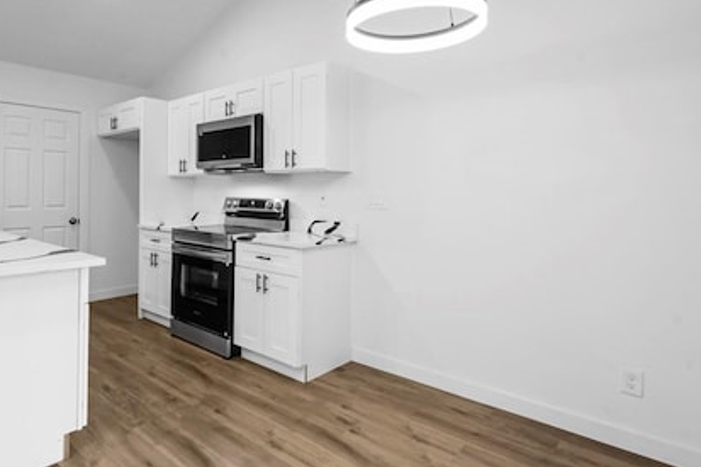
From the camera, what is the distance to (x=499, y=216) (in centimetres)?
301

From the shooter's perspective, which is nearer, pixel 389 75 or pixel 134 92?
pixel 389 75

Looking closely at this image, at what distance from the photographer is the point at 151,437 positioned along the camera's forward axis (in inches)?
92.3

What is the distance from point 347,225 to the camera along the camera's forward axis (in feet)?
11.9

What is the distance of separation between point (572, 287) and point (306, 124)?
199cm

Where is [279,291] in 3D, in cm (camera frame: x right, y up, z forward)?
(-53, -40, 324)

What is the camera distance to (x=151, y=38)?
437 cm

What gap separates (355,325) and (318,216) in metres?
0.90

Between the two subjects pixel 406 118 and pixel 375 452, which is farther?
pixel 406 118

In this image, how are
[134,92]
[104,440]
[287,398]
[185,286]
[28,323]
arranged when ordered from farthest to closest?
1. [134,92]
2. [185,286]
3. [287,398]
4. [104,440]
5. [28,323]

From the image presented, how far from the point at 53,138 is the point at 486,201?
14.4 ft

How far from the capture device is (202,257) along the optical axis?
12.0 ft

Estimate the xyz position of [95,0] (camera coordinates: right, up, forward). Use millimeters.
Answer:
(-2294, 2101, 3627)

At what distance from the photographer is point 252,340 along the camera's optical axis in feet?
11.1

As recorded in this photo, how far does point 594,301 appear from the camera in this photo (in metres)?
2.78

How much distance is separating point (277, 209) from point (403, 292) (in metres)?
1.30

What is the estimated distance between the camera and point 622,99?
261 cm

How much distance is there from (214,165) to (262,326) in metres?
1.51

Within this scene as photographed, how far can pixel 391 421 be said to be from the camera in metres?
2.78

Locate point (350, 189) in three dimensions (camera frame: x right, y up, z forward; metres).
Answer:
(-0.02, 0.36, 3.60)

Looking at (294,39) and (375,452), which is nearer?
(375,452)

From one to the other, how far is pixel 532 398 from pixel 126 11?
177 inches

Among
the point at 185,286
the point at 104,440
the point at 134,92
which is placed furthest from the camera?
the point at 134,92
